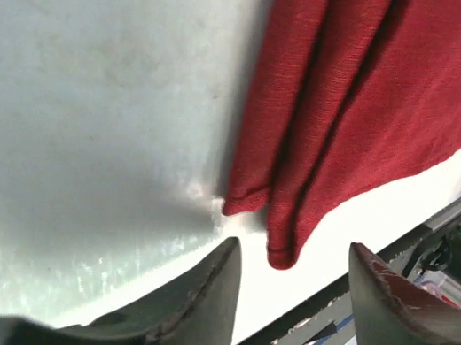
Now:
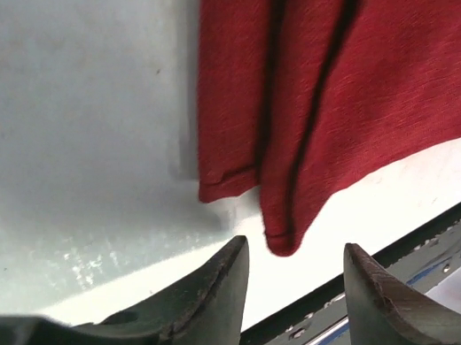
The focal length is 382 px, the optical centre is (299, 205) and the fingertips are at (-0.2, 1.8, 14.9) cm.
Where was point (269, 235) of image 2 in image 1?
[271, 249]
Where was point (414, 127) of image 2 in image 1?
[380, 164]
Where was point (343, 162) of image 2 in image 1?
[337, 187]
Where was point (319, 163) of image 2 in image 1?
[322, 185]
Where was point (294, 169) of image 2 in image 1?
[303, 189]
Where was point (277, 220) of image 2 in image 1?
[281, 236]
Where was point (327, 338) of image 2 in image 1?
out of view
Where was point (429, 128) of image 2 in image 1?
[390, 166]
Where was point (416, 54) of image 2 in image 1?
[395, 102]
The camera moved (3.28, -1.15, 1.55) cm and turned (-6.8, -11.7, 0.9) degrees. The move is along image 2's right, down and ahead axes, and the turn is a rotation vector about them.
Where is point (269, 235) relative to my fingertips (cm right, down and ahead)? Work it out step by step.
Same point in image 1: (271, 249)
Lens distortion: small
Without the rotation = (271, 249) rotated by (6.8, 11.7, -0.9) degrees = (350, 203)
Disparity in x = 350 - 269 = 81 px
Pixels from centre = 350 - 299 = 51 px
Depth = (focal length × move right - pixels from centre × move ahead) / disparity = (382 × 3.28 - 51 × 1.55) / 81 = (1252.96 - 79.05) / 81 = 1173.91 / 81 = 14.5 cm
Right of the camera = (x - centre x) × depth / focal length = (269 - 299) × 14.5 / 382 = -1.1 cm
Down from the camera = (y - centre y) × depth / focal length = (235 - 205) × 14.5 / 382 = 1.1 cm
Offset = (right, down, depth) - fingertips = (-1.1, 1.1, 14.5) - (-0.2, 1.8, 14.9) = (-0.9, -0.7, -0.4) cm
Is that point where the fingertips would close? yes
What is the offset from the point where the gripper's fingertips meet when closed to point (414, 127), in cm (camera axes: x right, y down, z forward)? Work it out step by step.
Same point in image 1: (380, 164)
Lens distortion: small
Without the rotation = (380, 164) rotated by (6.8, 11.7, -0.9) degrees = (468, 111)
Disparity in x = 468 - 414 = 54 px
Pixels from centre = 468 - 299 = 169 px
Depth = (focal length × move right - pixels from centre × move ahead) / disparity = (382 × 3.28 - 169 × 1.55) / 54 = (1252.96 - 261.95) / 54 = 991.01 / 54 = 18.4 cm
Right of the camera = (x - centre x) × depth / focal length = (414 - 299) × 18.4 / 382 = 5.5 cm
Down from the camera = (y - centre y) × depth / focal length = (127 - 205) × 18.4 / 382 = -3.8 cm
Offset = (right, down, depth) - fingertips = (5.5, -3.8, 18.4) - (-0.2, 1.8, 14.9) = (5.7, -5.6, 3.5) cm
Is that point where the fingertips would close? no
